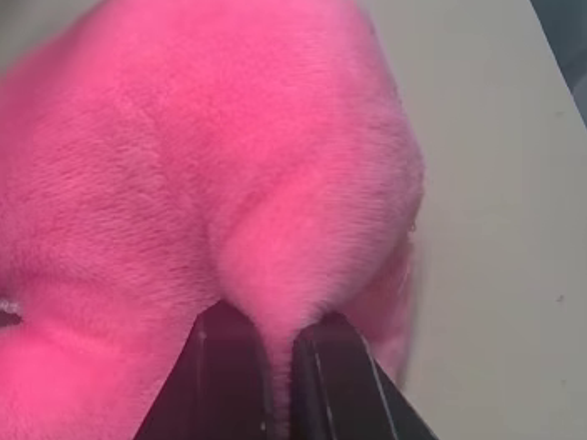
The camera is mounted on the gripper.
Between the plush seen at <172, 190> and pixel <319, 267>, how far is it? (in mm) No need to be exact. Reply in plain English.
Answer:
About 29 mm, straight-line.
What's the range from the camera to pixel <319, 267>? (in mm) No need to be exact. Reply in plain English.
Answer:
Roughly 83 mm from the viewpoint.
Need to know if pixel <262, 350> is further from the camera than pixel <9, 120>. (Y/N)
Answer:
N
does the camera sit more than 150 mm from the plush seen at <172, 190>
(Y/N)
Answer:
N
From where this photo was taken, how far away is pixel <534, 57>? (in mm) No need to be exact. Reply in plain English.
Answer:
Close to 209 mm.
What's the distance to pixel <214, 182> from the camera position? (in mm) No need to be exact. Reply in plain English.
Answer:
Looks like 96 mm.
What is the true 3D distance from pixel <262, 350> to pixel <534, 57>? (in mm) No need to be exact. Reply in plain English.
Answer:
roughly 166 mm
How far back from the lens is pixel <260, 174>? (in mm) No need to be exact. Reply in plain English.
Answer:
Estimated at 92 mm.
